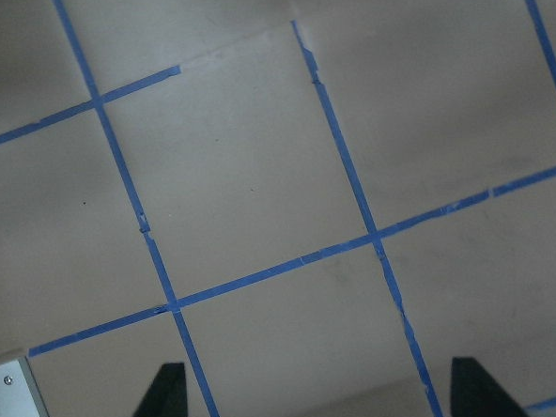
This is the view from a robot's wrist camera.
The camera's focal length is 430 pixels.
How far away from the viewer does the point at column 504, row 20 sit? 45.2 centimetres
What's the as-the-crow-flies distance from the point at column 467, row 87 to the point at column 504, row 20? 8.0 centimetres
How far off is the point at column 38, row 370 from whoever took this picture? 50.8 centimetres
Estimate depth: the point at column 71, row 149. 49.5 centimetres
